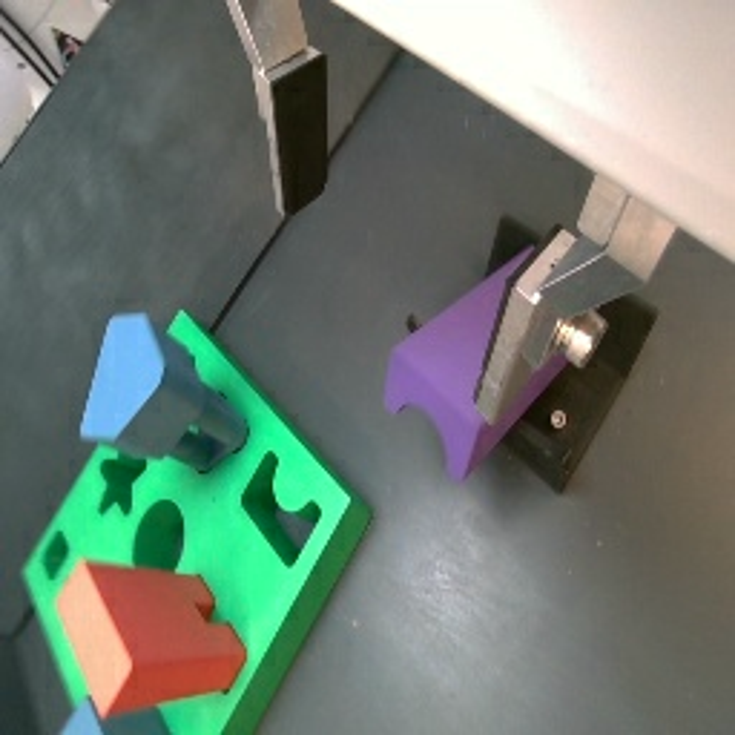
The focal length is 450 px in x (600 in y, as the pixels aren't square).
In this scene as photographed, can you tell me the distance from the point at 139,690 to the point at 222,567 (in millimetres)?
104

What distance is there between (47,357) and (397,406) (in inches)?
14.14

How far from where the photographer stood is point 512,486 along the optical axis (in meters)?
0.324

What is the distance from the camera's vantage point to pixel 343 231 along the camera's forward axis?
447mm

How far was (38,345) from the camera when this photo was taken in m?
0.422

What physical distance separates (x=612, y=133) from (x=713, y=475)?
11.88 inches

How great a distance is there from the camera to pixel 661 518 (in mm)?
286

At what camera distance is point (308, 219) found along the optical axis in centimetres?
46.7

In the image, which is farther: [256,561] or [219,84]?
[219,84]

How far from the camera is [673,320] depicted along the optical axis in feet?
1.038

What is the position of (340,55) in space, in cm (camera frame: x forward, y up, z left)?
(46.2, 24.4, 2.0)

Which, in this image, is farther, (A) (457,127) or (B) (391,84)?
(B) (391,84)

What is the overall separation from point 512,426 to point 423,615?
12.4 cm

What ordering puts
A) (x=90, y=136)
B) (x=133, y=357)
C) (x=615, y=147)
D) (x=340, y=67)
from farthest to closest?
1. (x=340, y=67)
2. (x=90, y=136)
3. (x=133, y=357)
4. (x=615, y=147)

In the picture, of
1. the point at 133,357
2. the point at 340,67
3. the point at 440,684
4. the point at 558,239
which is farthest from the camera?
the point at 340,67

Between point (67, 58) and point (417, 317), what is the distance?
1.562 ft

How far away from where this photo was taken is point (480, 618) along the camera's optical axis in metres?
0.308

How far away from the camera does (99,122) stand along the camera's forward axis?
0.412 meters

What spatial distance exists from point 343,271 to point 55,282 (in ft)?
0.887

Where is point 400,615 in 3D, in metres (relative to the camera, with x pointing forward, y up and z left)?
(0.327, -0.134, -0.030)

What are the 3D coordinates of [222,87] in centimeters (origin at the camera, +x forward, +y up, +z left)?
(43.6, 20.7, 13.3)

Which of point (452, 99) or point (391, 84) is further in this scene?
point (391, 84)

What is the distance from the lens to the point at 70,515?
1.321 feet
